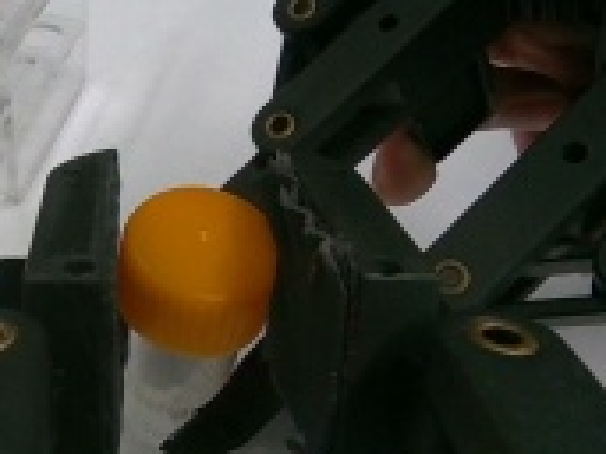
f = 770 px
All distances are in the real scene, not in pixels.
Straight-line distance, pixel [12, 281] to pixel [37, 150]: 22.8 cm.
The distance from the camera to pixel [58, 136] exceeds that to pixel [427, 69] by 16.6 cm.
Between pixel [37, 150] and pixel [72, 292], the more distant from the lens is pixel [37, 150].
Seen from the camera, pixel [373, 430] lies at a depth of 8.1 cm.
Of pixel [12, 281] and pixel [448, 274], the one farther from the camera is pixel [448, 274].
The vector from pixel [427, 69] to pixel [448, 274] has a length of 4.3 cm.
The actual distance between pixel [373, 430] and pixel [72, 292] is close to 3.3 cm.
